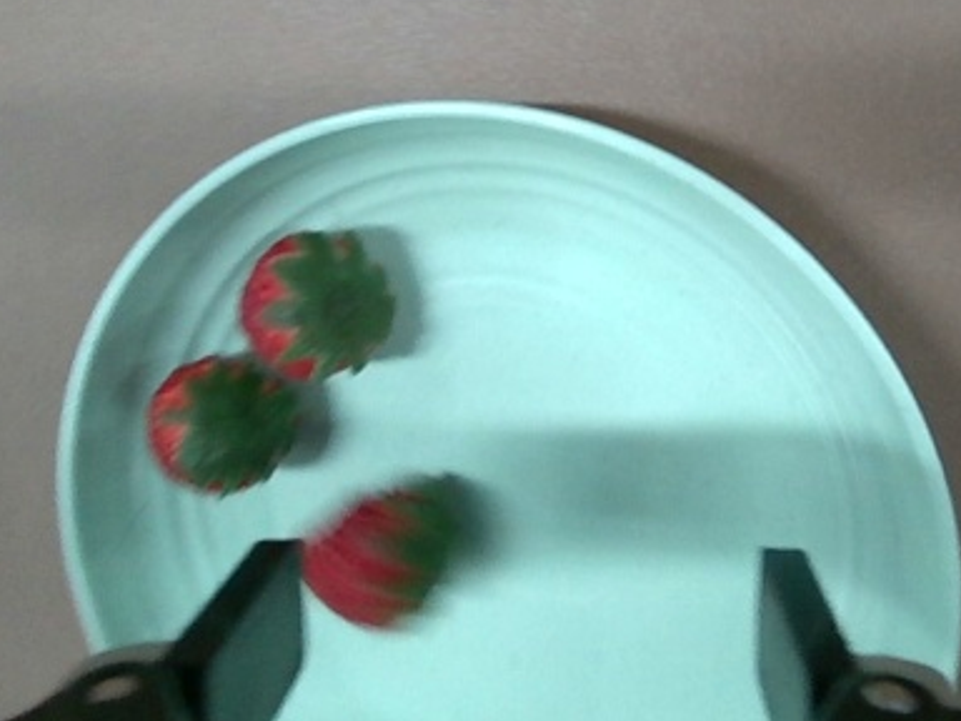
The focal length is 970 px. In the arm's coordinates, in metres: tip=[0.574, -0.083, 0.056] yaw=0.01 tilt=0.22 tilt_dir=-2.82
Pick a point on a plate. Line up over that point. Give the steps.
Plate: pixel (784, 394)
Where the gripper would land: (595, 492)
Error right in the picture ≈ 0.040 m
Error up in the picture ≈ 0.026 m
Picture right, in the arm's axes = (cos(yaw), sin(yaw)) = (cos(0.01), sin(0.01)) = (1.000, 0.010)
Picture up, in the arm's axes = (-sin(yaw), cos(yaw)) = (-0.010, 1.000)
Move = error right × picture right + error up × picture up = 0.040 × (1.000, 0.010) + 0.026 × (-0.010, 1.000) = (0.040, 0.026) m
Goal = tip + move = (0.574, -0.083) + (0.040, 0.026) = (0.614, -0.057) m
Distance to move = √(0.040² + 0.026²) = 0.048 m
Lined up already (within 0.02 m)? 0.048 ≥ 0.02, so no
